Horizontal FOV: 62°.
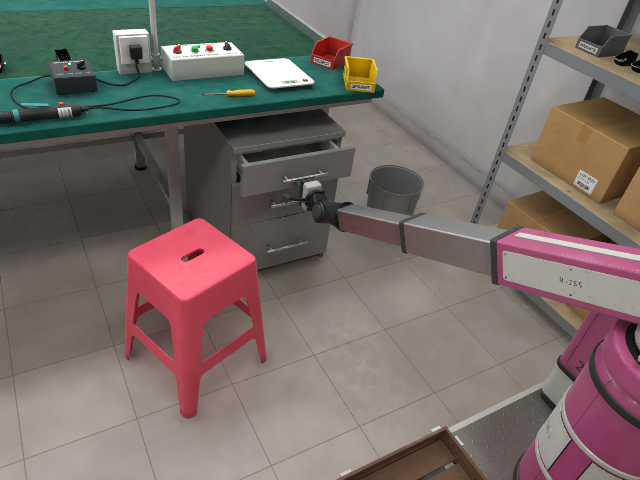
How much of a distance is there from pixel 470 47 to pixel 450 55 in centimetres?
15.0

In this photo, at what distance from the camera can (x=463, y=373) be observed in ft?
6.06

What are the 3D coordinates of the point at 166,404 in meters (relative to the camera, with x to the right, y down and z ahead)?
(-0.469, 0.503, 1.617)

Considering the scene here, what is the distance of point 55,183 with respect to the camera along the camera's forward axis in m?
2.42

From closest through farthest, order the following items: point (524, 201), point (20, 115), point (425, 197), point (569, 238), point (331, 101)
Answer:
point (569, 238) < point (20, 115) < point (331, 101) < point (524, 201) < point (425, 197)

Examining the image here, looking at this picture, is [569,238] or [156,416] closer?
[569,238]

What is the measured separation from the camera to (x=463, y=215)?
261.7 cm

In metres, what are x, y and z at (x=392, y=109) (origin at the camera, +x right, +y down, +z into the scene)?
(0.457, -0.822, 3.332)

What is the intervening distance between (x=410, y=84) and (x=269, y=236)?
5.383 feet

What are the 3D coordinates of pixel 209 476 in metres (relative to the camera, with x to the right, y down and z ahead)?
(-0.305, 0.653, 1.461)

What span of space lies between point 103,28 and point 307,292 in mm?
1240

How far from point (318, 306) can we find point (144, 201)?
0.97m

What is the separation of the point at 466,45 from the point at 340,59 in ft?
3.60

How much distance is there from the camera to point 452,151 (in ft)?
9.65

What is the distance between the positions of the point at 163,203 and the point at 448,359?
140.7 centimetres

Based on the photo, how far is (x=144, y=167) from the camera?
8.497 ft

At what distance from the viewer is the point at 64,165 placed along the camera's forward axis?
2.54 meters

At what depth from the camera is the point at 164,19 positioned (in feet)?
6.89

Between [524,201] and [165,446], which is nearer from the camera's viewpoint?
[165,446]

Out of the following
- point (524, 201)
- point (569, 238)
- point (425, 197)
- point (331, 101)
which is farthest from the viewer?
point (425, 197)

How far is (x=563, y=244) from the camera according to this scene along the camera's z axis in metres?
1.03

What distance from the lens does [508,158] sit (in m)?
2.05
